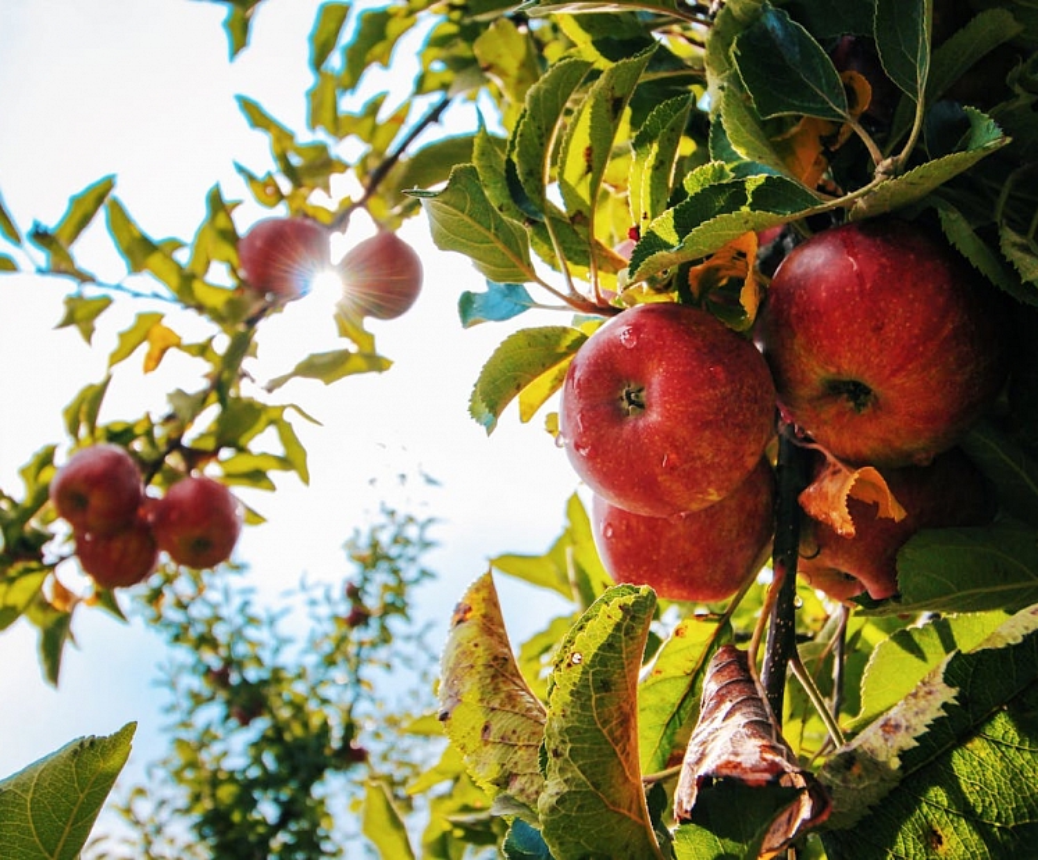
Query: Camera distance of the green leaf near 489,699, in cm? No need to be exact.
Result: The distance from the camera to the green leaf near 489,699 is 42 cm.
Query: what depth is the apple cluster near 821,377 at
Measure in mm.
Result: The range from the camera to the apple cluster near 821,377 is 445 mm.
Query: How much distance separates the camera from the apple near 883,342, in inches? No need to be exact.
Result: Looking through the camera, the apple near 883,342 is about 17 in away.
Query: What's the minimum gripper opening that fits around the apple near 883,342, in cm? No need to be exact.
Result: The span of the apple near 883,342 from edge to edge is 8 cm.
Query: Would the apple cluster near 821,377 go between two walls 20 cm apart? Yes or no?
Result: yes
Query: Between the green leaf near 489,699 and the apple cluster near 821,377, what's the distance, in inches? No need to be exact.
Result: distance from the green leaf near 489,699 to the apple cluster near 821,377 is roughly 6 in
